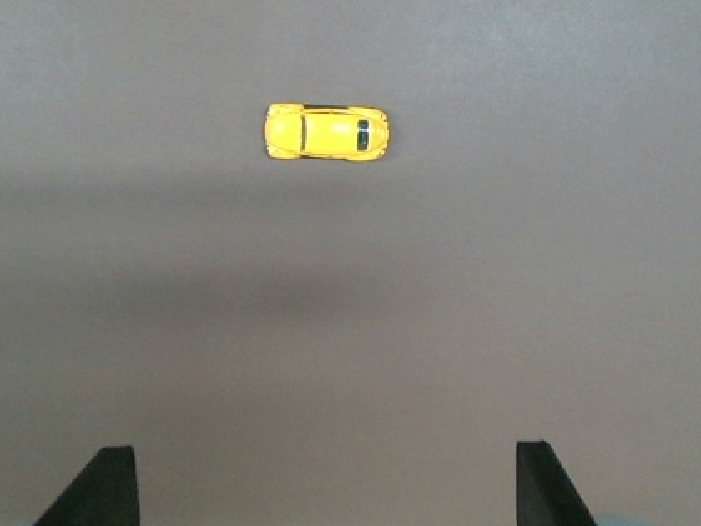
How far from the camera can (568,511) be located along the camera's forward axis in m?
0.119

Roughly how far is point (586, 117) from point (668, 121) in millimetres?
69

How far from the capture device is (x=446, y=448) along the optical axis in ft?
2.050

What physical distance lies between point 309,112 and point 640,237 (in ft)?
1.013

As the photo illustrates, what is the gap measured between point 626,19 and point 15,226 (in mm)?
577

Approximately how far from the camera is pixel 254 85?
1.835 ft

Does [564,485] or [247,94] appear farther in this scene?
[247,94]

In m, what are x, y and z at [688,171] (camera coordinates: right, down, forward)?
(0.292, -0.079, 0.543)

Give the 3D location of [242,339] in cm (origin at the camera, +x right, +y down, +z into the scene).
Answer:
(-10.1, 7.1, 61.6)

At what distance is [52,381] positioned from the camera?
0.644 m

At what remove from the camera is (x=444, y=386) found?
0.610 metres

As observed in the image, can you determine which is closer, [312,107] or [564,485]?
[564,485]

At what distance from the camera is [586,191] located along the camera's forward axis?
0.555 metres

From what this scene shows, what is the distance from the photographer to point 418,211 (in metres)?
0.573

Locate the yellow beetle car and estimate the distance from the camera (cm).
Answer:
(327, 134), 52.7 cm

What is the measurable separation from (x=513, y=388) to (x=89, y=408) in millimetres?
409

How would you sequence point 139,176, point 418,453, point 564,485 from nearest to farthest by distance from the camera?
point 564,485 < point 139,176 < point 418,453

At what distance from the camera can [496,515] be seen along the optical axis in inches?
25.09
